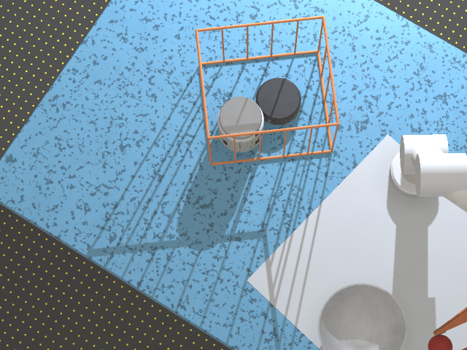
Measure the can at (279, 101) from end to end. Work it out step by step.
True span: about 8.9 cm
Edges: (269, 79), (289, 121)
Apparent span = sqrt((289 - 269)^2 + (121 - 79)^2) = 47 px
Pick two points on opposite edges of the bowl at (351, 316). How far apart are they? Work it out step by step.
True span: about 15.3 cm
Edges: (319, 316), (405, 316)
Apparent span = 405 - 319 = 86 px
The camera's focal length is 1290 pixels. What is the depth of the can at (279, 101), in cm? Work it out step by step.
Distance = focal length * true span / apparent span = 1290 * 8.9 / 47 = 244.3 cm
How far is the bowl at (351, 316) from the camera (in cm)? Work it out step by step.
Distance = focal length * true span / apparent span = 1290 * 15.3 / 86 = 229.5 cm
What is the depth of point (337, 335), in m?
2.33
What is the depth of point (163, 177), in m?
2.41
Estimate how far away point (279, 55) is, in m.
2.46
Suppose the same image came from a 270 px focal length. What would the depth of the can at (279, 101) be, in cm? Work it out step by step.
Distance = focal length * true span / apparent span = 270 * 8.9 / 47 = 51.1 cm
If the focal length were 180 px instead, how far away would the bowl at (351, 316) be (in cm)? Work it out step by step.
Distance = focal length * true span / apparent span = 180 * 15.3 / 86 = 32.0 cm
